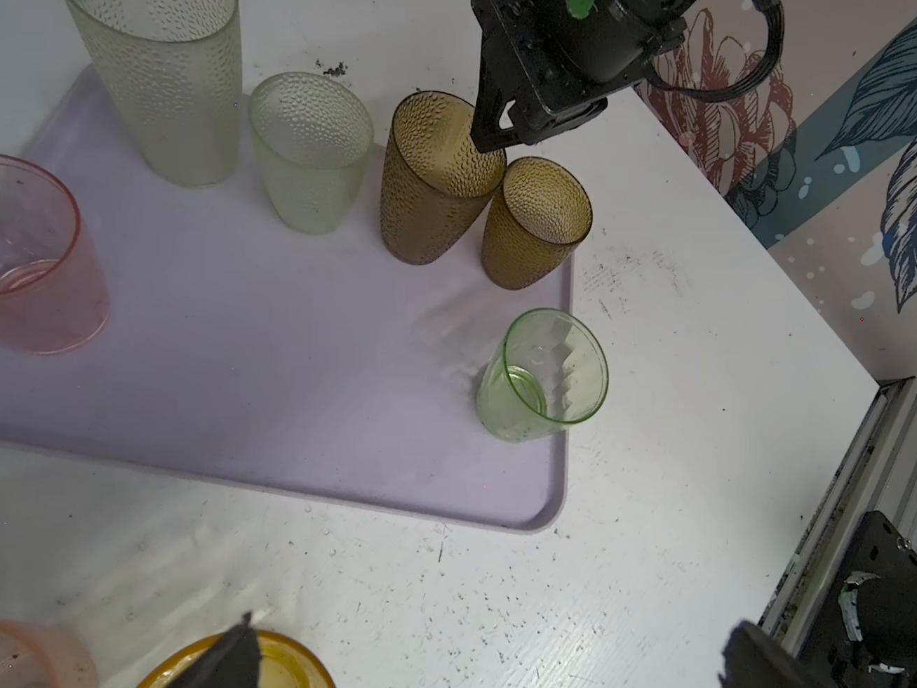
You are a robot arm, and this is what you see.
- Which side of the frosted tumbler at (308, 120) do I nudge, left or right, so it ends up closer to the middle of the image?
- left
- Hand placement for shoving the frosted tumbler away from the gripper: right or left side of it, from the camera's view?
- right
